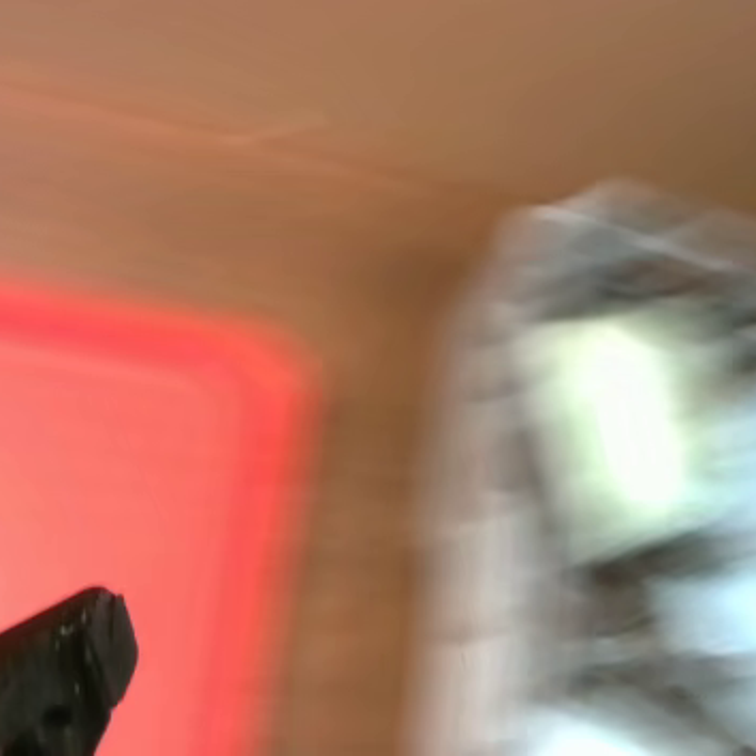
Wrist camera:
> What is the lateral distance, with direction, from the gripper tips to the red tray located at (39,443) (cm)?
19.8 centimetres left.
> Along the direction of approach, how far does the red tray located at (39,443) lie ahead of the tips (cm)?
21.0 centimetres.
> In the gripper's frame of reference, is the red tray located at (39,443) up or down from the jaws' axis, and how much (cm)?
9.7 centimetres down.
